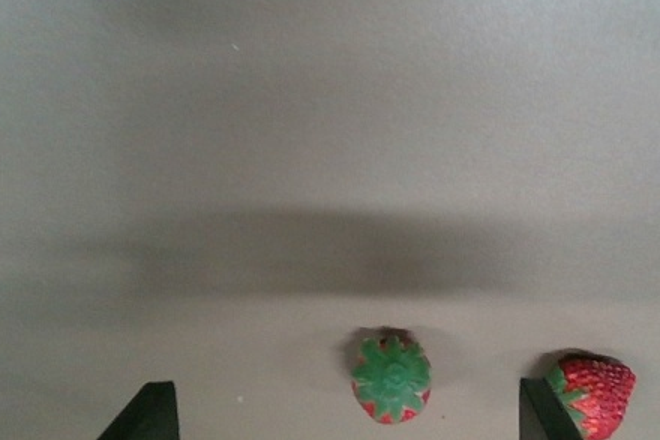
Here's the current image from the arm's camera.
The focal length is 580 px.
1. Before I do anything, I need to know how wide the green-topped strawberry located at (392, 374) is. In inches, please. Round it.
About 1 inch
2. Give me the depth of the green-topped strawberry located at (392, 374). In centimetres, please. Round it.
About 22 centimetres
